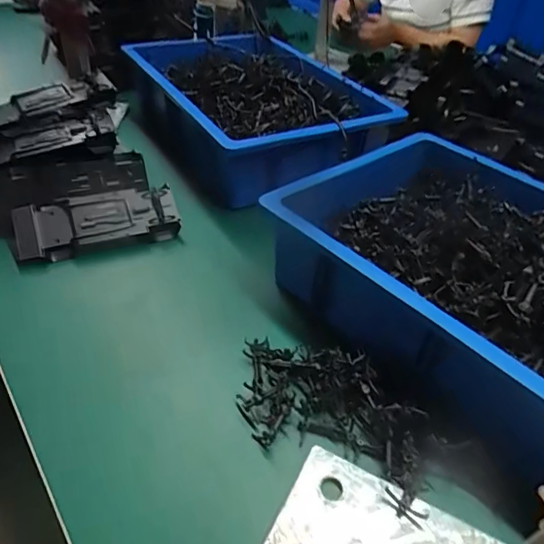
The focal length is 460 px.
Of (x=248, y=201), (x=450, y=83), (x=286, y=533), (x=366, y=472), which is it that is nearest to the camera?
(x=286, y=533)

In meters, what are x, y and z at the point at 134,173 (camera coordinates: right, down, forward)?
(-0.188, -0.134, 0.632)

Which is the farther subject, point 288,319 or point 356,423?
point 288,319

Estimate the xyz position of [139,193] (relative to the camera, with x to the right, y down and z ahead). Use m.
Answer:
(-0.176, -0.104, 0.613)

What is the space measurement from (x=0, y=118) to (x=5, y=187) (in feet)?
0.465

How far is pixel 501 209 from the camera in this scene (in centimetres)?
55.8

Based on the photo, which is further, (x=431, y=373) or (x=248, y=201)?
(x=248, y=201)

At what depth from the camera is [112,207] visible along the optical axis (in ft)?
1.962

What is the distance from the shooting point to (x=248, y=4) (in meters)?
1.117

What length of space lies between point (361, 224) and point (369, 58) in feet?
2.058

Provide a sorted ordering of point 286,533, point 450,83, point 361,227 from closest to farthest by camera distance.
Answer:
point 286,533 → point 361,227 → point 450,83

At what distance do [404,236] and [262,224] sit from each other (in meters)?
0.201

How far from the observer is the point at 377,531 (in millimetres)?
354

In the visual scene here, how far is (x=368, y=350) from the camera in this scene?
0.435m

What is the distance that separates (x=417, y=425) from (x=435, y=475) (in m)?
0.041

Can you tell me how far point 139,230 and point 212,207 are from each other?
0.139 metres

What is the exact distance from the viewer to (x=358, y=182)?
0.571 metres

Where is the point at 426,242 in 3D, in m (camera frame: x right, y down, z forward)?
(0.163, -0.031, 0.494)

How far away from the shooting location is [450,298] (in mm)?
454

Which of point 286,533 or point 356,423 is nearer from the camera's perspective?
point 286,533

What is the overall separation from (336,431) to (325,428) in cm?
1.0

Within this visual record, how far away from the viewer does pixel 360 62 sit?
3.303 ft

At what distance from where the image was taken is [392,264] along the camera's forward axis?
0.482 metres
